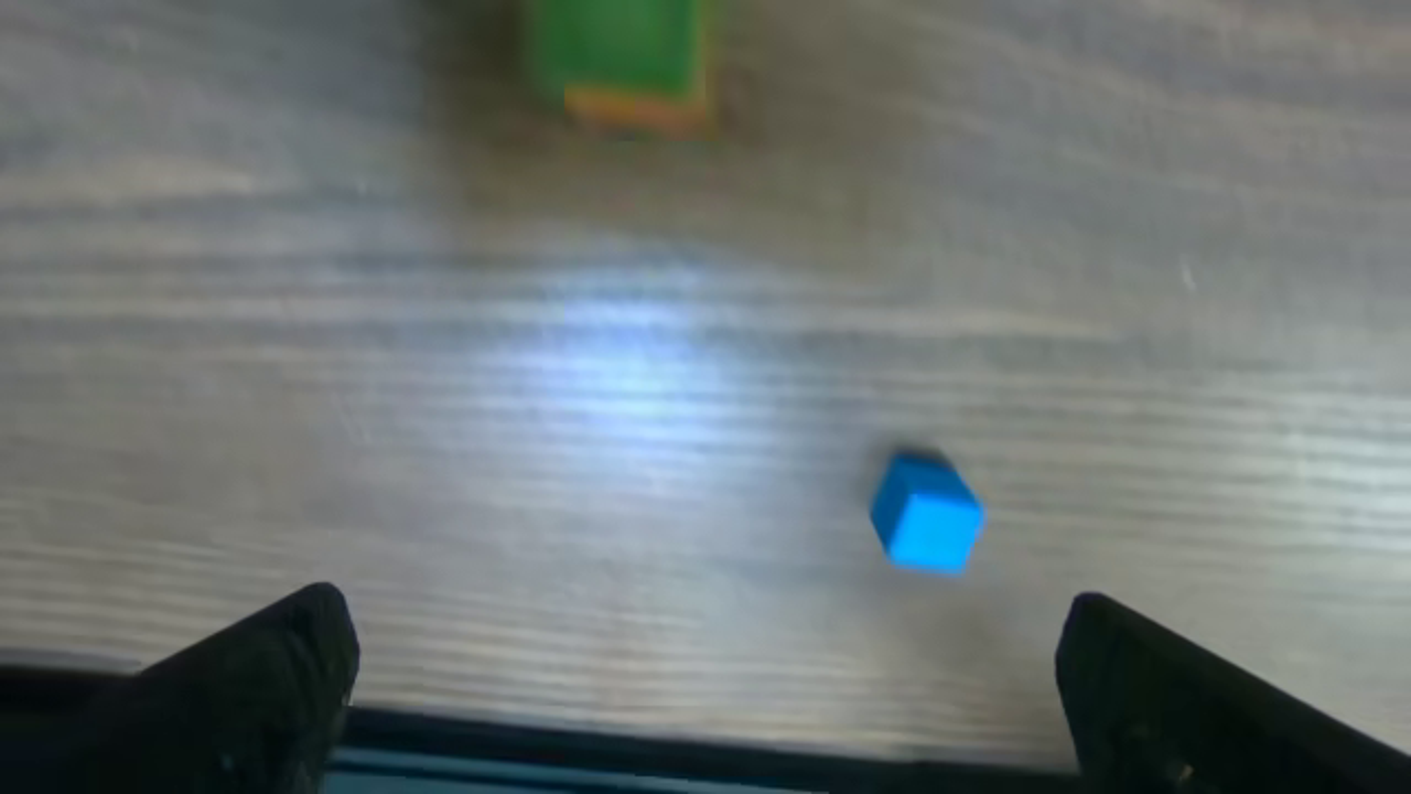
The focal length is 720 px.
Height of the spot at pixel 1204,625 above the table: 0mm.
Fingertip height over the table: 142mm.
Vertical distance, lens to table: 221mm.
